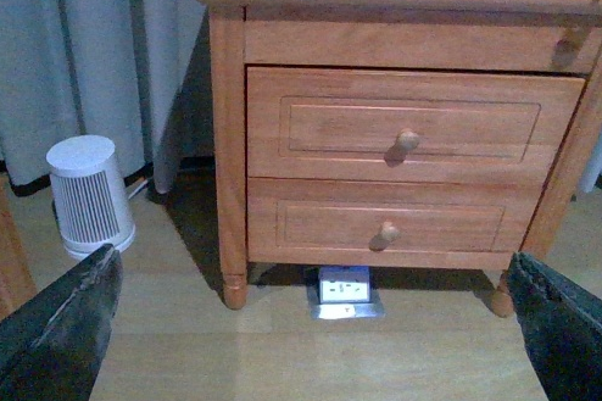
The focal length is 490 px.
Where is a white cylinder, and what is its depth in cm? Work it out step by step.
Pixel: (92, 194)
Opposite edges: (54, 204), (124, 187)
Apparent span = sqrt((124 - 54)**2 + (204 - 187)**2) = 72 px
Real span ~ 11.6 cm
Distance from the camera = focal length * real span / apparent span = 490 * 11.6 / 72 = 78.9 cm
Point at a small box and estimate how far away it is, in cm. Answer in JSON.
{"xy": [345, 293], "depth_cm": 75.2}
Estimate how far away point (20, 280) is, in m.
0.575
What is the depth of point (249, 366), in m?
0.669
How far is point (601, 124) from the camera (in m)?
0.549
